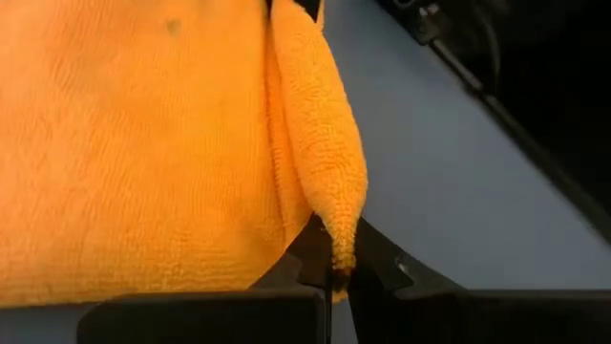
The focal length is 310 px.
fingers to the towel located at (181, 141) forward along the approach axis (centimetres): 2.8
Image vertical correction to aim the gripper at the towel: up
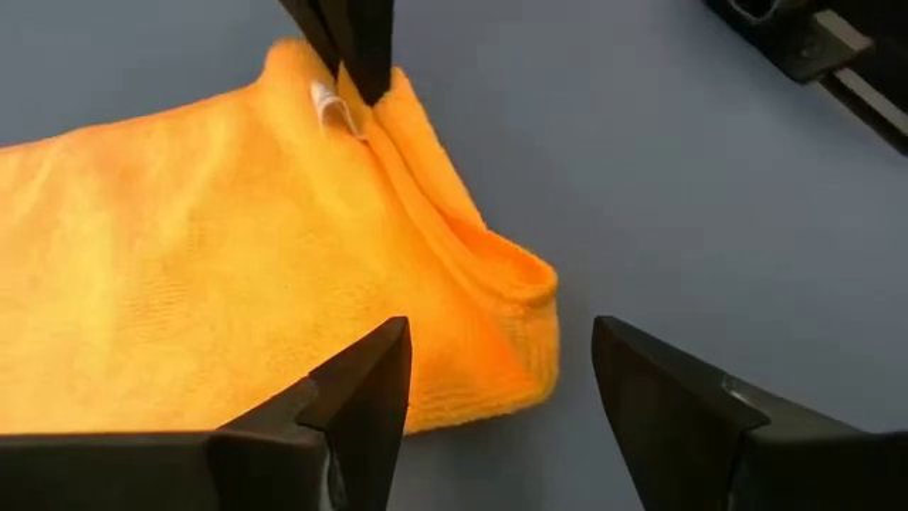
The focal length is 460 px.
fingers to the cloth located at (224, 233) forward along the approach axis (centimetres): 5.8
Image vertical correction to aim the gripper at the small white tag: up
